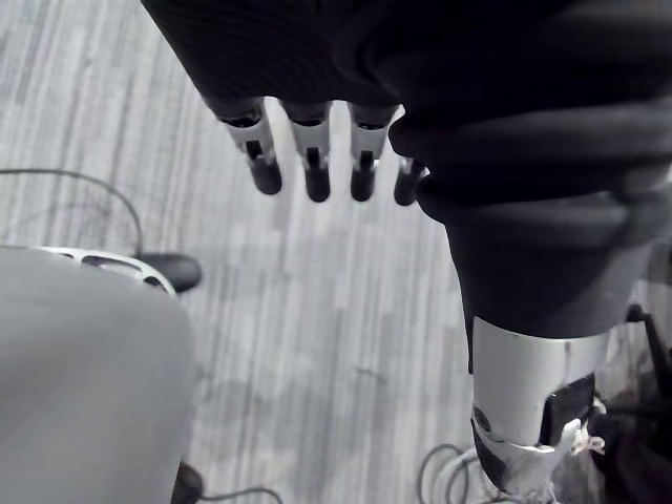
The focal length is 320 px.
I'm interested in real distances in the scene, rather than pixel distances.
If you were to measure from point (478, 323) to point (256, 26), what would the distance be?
0.290 ft

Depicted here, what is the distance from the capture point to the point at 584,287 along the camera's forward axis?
64 mm

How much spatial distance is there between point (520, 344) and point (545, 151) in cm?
5.0

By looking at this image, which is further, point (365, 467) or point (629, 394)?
point (629, 394)

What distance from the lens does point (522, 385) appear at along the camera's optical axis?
0.088 m

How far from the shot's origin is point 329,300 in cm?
69.1

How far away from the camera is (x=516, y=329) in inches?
3.07

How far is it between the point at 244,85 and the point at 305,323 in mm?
608

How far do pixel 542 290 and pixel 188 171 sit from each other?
629 mm

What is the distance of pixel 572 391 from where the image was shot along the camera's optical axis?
85 millimetres

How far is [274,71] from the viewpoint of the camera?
82 mm

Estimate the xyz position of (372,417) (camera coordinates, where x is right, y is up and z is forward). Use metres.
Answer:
(0.063, -0.353, 0.730)

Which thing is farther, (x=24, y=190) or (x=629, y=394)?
(x=629, y=394)

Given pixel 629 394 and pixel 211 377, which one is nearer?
pixel 211 377

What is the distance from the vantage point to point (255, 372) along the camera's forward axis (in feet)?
2.047

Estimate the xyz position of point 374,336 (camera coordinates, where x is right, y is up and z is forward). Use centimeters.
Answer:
(6.9, -17.0, 73.6)

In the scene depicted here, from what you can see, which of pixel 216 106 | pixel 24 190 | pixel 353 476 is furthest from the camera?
pixel 353 476

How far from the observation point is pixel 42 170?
0.500 m

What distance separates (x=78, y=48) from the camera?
1.707ft

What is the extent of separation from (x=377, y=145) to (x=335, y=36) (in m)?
0.078

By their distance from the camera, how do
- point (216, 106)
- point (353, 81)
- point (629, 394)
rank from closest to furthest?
point (353, 81)
point (216, 106)
point (629, 394)

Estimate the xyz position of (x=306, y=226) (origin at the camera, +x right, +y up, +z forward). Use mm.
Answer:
(-81, 77, 669)

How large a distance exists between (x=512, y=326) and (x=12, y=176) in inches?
27.71
